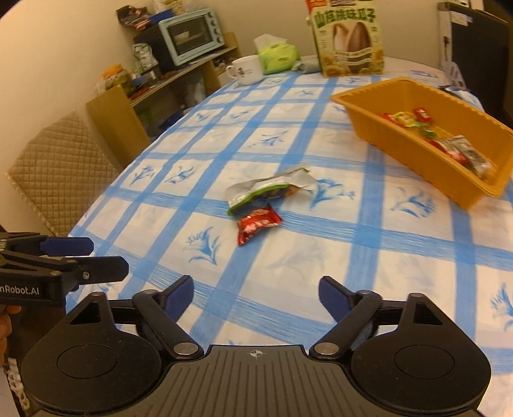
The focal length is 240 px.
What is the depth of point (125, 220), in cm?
36.3
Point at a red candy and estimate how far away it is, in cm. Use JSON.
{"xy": [258, 223], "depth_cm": 26.2}
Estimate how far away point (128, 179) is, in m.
0.45
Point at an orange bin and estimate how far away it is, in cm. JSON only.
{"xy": [414, 151], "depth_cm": 23.9}
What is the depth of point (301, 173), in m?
0.28
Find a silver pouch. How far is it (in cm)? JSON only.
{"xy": [268, 189], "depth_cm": 28.0}
